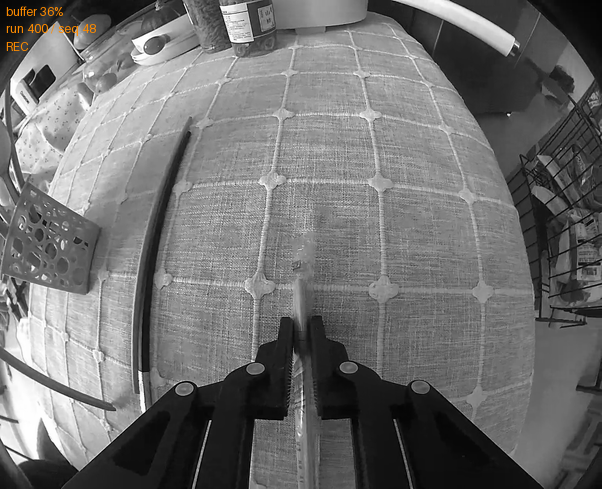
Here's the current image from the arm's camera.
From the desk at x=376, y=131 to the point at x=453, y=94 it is 0.130 meters.
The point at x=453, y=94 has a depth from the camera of 0.156 meters.
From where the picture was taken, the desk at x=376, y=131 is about 0.152 meters away.
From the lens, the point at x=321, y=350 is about 0.091 meters away.
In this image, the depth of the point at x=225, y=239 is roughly 0.141 meters.
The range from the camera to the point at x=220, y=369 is 0.123 meters.
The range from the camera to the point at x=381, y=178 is 0.142 meters.
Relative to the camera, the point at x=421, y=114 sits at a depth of 0.153 meters.
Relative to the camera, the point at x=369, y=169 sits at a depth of 0.144 meters.
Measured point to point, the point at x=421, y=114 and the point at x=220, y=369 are 0.251 meters apart.
